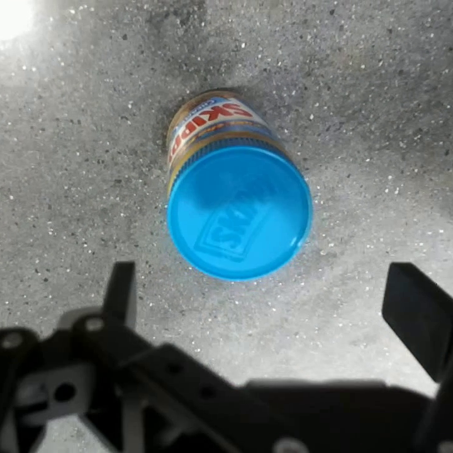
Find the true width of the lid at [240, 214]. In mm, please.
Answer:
about 72 mm
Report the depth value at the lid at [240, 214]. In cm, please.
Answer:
about 22.9 cm
